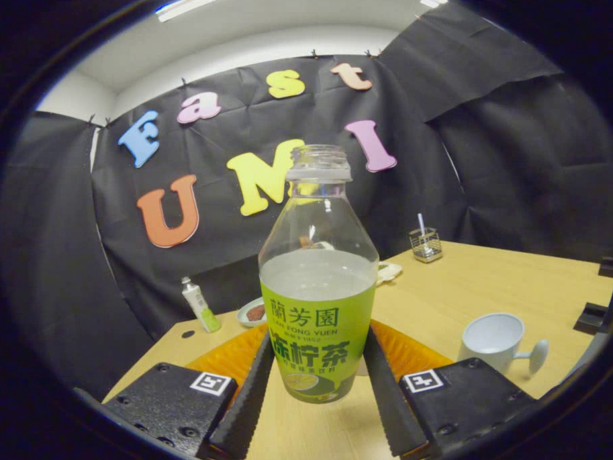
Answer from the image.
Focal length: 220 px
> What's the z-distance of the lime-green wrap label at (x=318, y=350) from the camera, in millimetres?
90
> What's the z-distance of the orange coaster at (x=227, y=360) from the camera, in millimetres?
86
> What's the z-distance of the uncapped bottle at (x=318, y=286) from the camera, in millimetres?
87
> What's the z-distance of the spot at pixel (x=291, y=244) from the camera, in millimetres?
95
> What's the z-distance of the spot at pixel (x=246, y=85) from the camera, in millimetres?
766
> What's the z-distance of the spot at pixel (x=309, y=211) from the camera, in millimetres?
98
